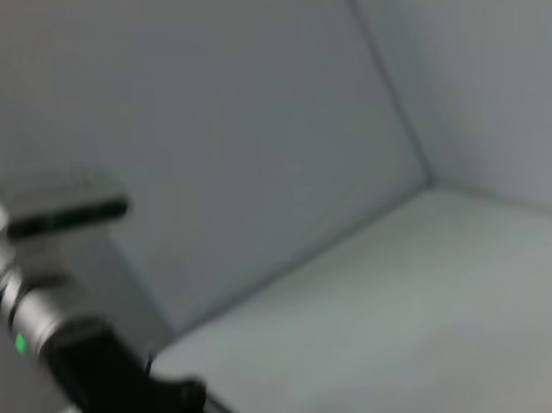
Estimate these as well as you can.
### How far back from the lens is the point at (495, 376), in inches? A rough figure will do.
25 inches.

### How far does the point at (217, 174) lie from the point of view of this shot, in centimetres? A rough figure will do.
98 centimetres.

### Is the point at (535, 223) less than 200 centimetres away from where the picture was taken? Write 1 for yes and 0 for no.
1

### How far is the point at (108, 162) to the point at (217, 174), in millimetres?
137 millimetres.

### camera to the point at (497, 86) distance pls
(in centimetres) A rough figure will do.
78 centimetres.

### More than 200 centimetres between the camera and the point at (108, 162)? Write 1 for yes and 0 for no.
0

